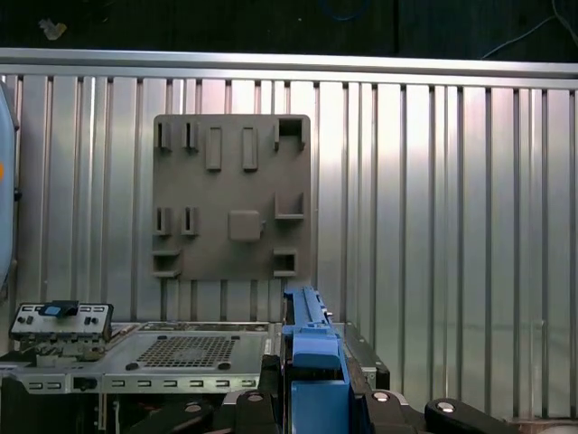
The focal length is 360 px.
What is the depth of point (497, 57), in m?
1.332
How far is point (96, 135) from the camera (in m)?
0.473
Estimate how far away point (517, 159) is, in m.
0.489
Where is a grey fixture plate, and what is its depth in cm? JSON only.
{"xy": [231, 219], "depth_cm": 33.2}
